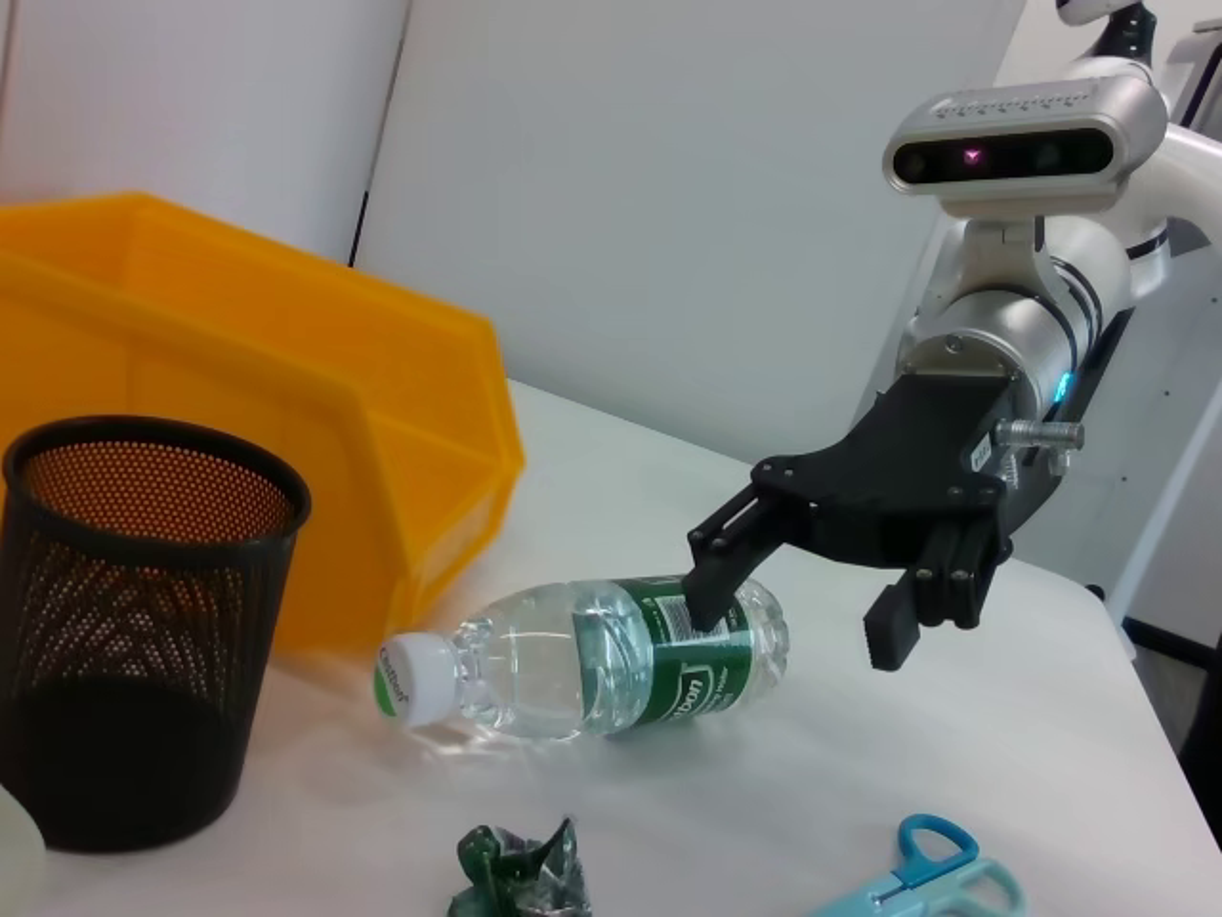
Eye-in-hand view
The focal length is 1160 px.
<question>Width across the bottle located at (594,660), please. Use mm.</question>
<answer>58 mm</answer>
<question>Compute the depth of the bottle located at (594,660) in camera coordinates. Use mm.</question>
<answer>426 mm</answer>
